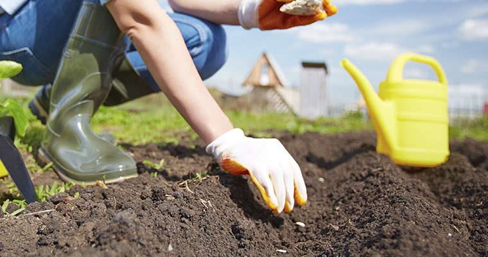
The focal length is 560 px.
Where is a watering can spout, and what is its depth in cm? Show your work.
Location: (374, 104)
Edge pixels: (347, 59), (394, 142)
Apparent size = sqrt((394 - 347)**2 + (142 - 59)**2) = 95 px
Actual size ~ 27.8 cm
Depth = focal length * actual size / apparent size = 560 * 27.8 / 95 = 163.9 cm
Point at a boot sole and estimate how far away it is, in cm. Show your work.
Location: (67, 179)
Edge pixels: (39, 160), (135, 177)
Apparent size = sqrt((135 - 39)**2 + (177 - 160)**2) = 97 px
Actual size ~ 22.4 cm
Depth = focal length * actual size / apparent size = 560 * 22.4 / 97 = 129.3 cm
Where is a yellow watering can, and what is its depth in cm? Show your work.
Location: (408, 113)
Edge pixels: (389, 69), (434, 166)
Apparent size = sqrt((434 - 389)**2 + (166 - 69)**2) = 107 px
Actual size ~ 30.7 cm
Depth = focal length * actual size / apparent size = 560 * 30.7 / 107 = 160.7 cm
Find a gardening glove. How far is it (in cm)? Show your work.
Location: (262, 167)
Edge pixels: (219, 136), (305, 200)
Apparent size = sqrt((305 - 219)**2 + (200 - 136)**2) = 107 px
Actual size ~ 20.3 cm
Depth = focal length * actual size / apparent size = 560 * 20.3 / 107 = 106.2 cm
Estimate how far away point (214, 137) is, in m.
1.097
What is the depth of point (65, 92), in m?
1.248
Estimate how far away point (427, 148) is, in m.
1.607
